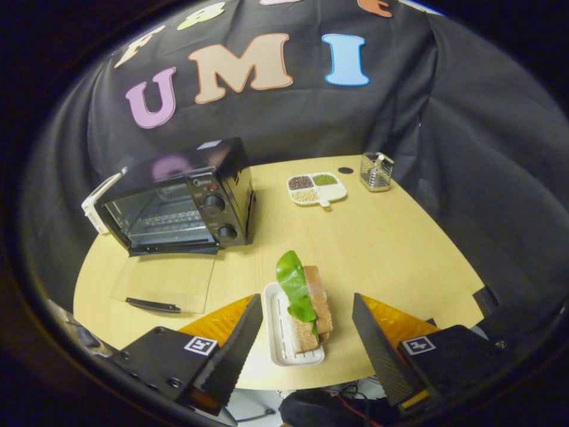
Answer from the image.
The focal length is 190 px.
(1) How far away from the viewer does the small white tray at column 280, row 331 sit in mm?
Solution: 222 mm
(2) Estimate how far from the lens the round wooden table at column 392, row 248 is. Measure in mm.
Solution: 333 mm
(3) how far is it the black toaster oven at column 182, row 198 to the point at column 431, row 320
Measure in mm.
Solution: 665 mm
